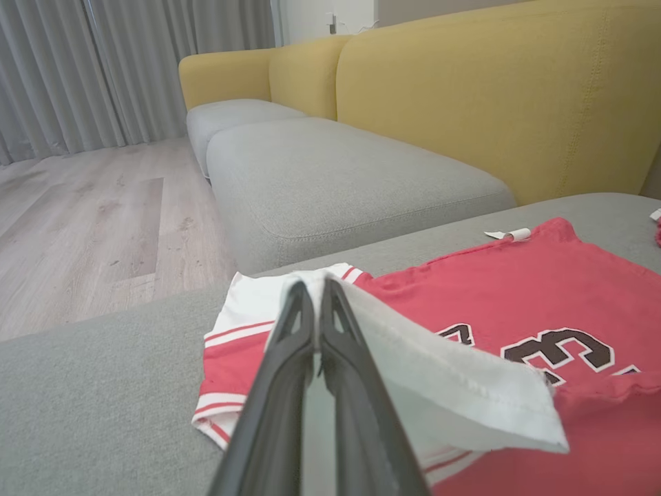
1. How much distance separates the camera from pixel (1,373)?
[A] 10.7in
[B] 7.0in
A
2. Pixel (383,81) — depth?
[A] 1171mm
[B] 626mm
A
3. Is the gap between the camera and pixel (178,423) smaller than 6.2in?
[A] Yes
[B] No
B
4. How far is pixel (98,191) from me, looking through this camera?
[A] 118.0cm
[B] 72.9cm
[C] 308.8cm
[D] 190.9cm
D
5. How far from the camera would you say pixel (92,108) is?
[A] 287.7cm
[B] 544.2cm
A
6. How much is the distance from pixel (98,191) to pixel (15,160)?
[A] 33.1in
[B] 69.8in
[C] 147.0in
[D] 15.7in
B
